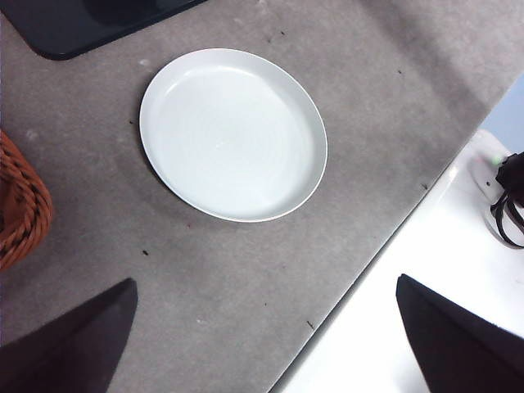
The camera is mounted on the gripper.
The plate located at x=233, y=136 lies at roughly 0.37m from the camera.
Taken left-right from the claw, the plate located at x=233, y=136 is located 0.04m left.
